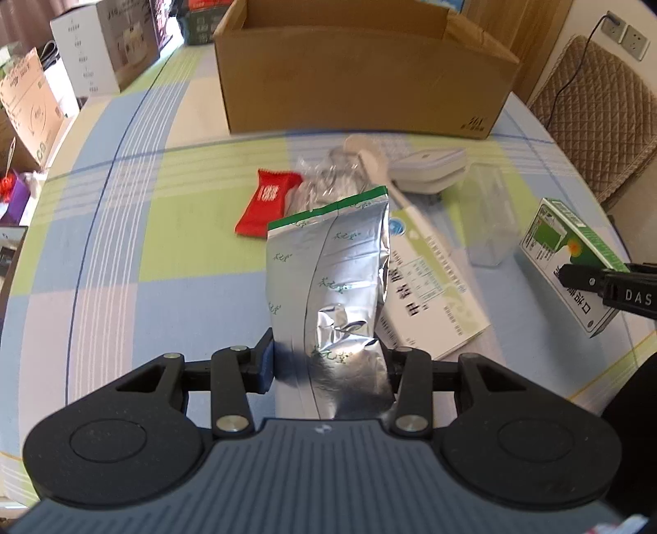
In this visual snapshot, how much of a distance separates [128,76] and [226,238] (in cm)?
40.4

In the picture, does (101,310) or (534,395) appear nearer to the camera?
(534,395)

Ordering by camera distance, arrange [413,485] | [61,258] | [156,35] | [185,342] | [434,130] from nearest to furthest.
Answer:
[413,485], [185,342], [61,258], [434,130], [156,35]

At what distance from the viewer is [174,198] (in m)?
0.275

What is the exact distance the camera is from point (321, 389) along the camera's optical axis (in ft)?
0.369

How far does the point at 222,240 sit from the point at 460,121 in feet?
1.024

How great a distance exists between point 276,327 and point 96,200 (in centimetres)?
28.7

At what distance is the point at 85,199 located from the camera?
0.883 feet

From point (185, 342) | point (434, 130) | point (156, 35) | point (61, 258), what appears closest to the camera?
point (185, 342)

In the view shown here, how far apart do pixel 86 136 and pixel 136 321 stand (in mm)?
322

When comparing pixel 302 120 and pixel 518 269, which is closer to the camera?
pixel 518 269

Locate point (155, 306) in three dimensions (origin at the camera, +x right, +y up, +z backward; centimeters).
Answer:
(-13.4, -3.7, -21.9)

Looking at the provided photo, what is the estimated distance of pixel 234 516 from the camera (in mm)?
34

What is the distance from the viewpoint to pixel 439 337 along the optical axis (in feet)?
0.643

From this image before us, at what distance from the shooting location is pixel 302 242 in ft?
0.477

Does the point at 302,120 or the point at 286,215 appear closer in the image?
the point at 286,215

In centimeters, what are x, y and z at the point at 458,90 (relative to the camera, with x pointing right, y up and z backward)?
(15.5, 19.3, -28.5)

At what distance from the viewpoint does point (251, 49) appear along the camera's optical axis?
0.751 ft

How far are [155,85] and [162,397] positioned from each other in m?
0.505

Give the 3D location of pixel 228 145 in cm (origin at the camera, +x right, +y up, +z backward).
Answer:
(-10.5, 13.0, -31.7)

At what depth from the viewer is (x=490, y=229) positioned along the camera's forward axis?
0.725ft

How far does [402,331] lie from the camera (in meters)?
0.198

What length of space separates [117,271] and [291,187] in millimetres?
175
